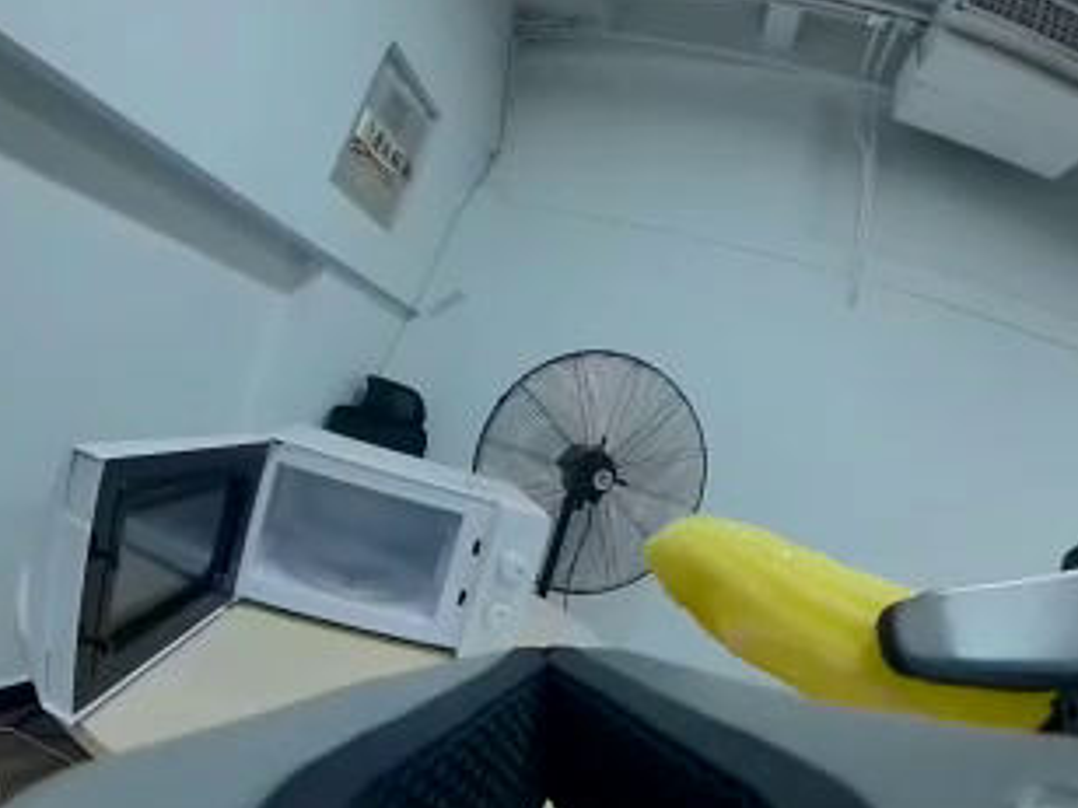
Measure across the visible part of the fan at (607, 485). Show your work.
True size: about 68.1 cm
Endpoints: (546, 366), (642, 553)
Apparent size = sqrt((642 - 546)^2 + (553 - 366)^2) = 210 px
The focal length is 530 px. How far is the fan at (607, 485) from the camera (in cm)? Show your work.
Distance from the camera = focal length * true size / apparent size = 530 * 68.1 / 210 = 171.9 cm
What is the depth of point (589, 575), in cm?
167.0
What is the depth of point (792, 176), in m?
2.142
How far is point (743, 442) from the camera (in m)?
2.044
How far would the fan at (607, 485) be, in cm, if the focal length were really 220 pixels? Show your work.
Distance from the camera = focal length * true size / apparent size = 220 * 68.1 / 210 = 71.3 cm
